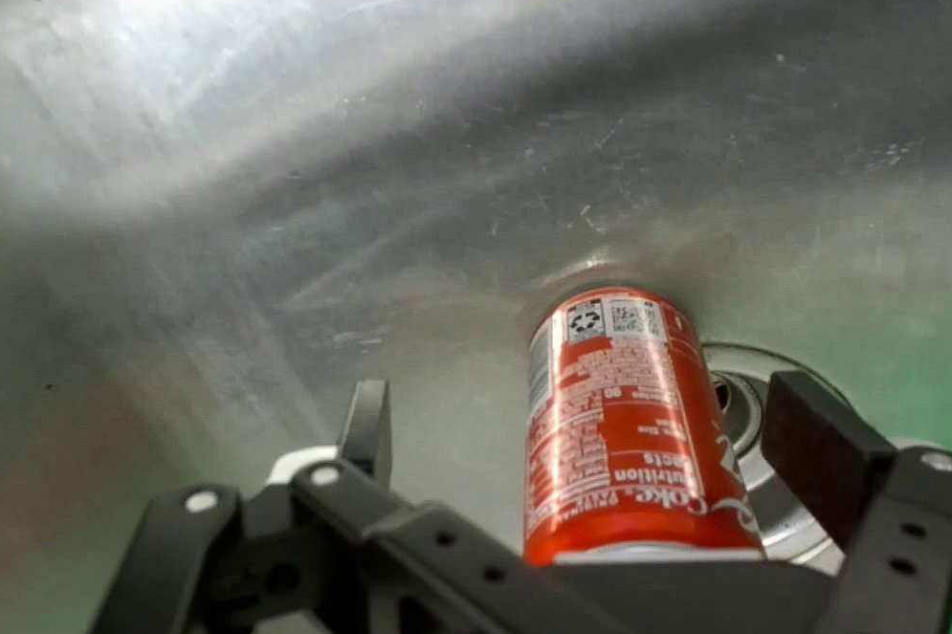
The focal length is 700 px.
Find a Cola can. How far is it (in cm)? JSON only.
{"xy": [626, 426], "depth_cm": 16.4}
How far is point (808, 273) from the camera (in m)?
0.21
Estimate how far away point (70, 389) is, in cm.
20.9
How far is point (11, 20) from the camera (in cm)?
19.7
